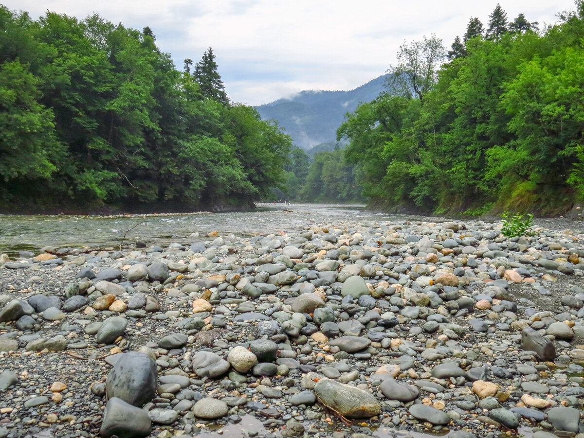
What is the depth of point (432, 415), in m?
2.311
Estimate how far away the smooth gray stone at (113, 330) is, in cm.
323.6
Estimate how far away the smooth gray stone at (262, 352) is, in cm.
294.3
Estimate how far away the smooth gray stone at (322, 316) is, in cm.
363.9
